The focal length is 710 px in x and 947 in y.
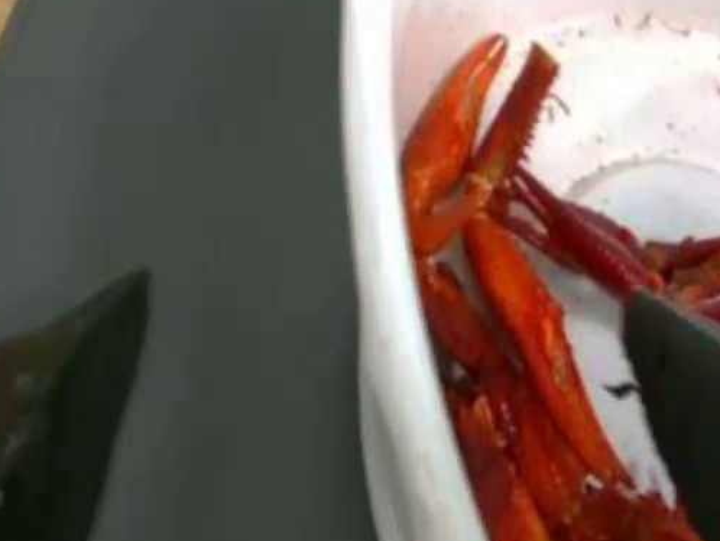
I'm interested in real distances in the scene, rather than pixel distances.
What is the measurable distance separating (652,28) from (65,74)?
17.1cm

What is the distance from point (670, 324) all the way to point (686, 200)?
0.333 ft

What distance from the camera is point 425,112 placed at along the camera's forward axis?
0.19 meters

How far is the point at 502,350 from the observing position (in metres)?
0.17

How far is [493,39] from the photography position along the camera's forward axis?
0.20 metres

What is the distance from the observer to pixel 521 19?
20.3 cm

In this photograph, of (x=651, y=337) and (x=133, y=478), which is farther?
(x=133, y=478)

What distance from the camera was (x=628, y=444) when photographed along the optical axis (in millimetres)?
186

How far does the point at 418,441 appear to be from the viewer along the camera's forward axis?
0.08 metres

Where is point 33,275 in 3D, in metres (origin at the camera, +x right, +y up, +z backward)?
(-0.082, -0.001, -0.174)

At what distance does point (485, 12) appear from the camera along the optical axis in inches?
7.63

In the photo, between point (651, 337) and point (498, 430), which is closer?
point (651, 337)

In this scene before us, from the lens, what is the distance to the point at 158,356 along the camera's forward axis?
0.572 ft

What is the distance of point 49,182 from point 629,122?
16.5 cm

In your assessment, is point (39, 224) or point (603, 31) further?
point (603, 31)

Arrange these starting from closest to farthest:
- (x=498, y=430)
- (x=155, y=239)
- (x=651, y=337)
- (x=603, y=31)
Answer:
(x=651, y=337)
(x=498, y=430)
(x=155, y=239)
(x=603, y=31)

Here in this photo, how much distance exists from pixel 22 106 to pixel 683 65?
0.626 ft

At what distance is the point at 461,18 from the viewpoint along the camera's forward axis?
18.8 cm

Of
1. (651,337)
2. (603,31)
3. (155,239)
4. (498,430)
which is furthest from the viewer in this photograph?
(603,31)

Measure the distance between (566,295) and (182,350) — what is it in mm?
103

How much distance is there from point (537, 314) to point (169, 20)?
12.1 cm

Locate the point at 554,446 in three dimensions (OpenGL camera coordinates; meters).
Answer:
(0.044, -0.030, -0.158)

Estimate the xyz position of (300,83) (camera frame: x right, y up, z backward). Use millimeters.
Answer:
(-18, 41, -208)
